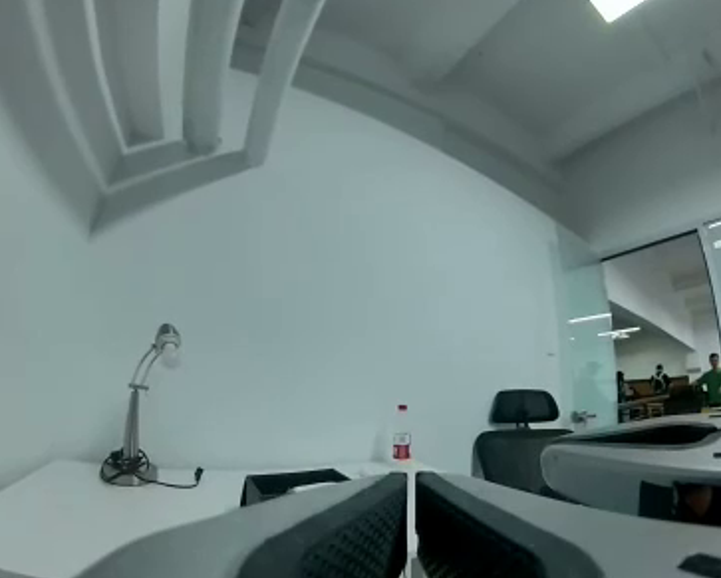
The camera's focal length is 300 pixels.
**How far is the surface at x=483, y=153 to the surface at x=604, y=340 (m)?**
1.82

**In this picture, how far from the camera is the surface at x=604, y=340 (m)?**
1.94

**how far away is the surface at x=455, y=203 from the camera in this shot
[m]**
1.60

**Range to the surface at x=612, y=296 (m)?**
2.66

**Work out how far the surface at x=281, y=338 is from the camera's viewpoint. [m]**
1.03

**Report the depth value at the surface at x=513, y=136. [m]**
2.43

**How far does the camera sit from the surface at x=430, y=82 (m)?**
2.10

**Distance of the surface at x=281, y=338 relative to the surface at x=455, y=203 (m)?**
1.18

